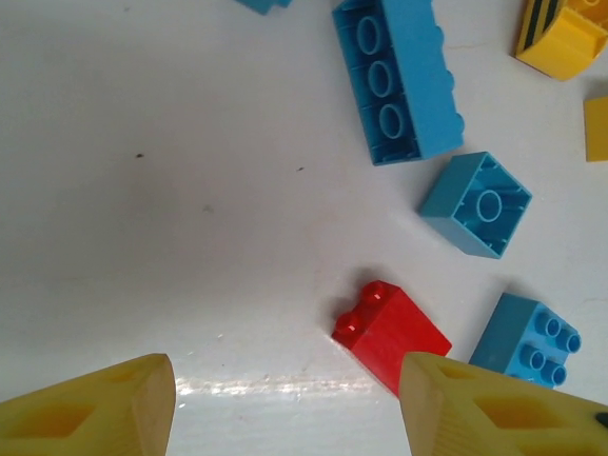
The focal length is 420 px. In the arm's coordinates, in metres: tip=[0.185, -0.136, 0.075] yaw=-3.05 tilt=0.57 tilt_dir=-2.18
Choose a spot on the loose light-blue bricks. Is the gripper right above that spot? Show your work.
Loose light-blue bricks: at (397, 68)
Spot straight below the gripper: (222, 313)
Error right in the picture ~ 0.058 m
Error up in the picture ~ 0.086 m
Picture right, in the arm's axes = (cos(yaw), sin(yaw)) = (cos(-3.05), sin(-3.05)) = (-0.996, -0.091)
Picture up, in the arm's axes = (-sin(yaw), cos(yaw)) = (0.091, -0.996)
Move = error right * picture right + error up * picture up = 0.058 * (-0.996, -0.091) + 0.086 * (0.091, -0.996) = (-0.050, -0.091) m
Goal = tip + move = (0.185, -0.136) + (-0.050, -0.091) = (0.135, -0.227) m
Distance to move = sqrt((-0.050)**2 + (-0.091)**2) = 0.104 m
Lined up (within 0.02 m)? 0.104 >= 0.02, so no
